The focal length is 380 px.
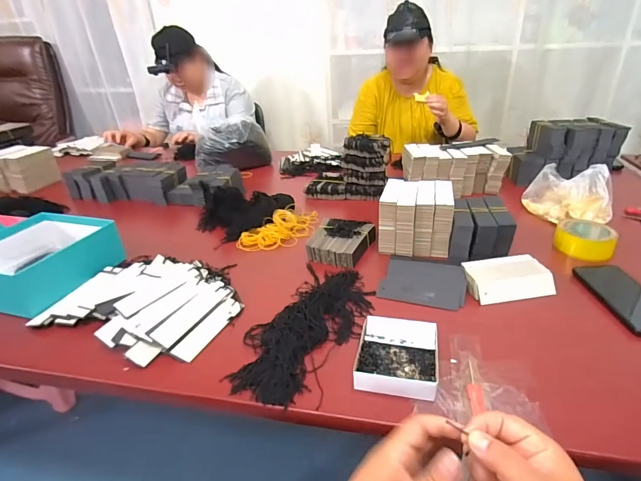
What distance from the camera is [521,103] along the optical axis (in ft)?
5.65

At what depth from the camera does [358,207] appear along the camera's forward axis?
3.341 feet

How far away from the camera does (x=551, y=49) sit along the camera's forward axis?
1.55 m

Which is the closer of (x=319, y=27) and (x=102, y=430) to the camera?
(x=102, y=430)

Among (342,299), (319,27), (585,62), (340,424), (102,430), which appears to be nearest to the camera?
(340,424)

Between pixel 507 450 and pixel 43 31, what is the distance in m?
2.73

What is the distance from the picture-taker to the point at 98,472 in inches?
46.35

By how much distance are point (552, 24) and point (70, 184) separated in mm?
1923

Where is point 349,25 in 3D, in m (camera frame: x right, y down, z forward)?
(0.146, -1.051, 1.845)

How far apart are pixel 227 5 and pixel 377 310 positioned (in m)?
1.82

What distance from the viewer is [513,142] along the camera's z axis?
1.83 m

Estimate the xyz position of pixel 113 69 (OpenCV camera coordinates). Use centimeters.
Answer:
(-110.2, -91.6, 207.9)

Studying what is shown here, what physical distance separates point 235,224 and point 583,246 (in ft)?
2.27

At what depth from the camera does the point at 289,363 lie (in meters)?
0.47

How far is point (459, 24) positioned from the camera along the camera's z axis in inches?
65.74

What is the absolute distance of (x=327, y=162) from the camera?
3.931 feet

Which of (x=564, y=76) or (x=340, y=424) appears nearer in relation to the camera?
(x=340, y=424)

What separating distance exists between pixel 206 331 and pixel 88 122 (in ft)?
7.31

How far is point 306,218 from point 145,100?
5.444 feet

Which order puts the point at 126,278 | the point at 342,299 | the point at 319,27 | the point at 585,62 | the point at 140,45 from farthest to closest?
the point at 140,45
the point at 319,27
the point at 585,62
the point at 126,278
the point at 342,299

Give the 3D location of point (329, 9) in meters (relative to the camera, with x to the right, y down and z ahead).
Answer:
(0.047, -1.065, 1.741)

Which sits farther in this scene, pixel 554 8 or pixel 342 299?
pixel 554 8

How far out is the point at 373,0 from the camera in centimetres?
174.7
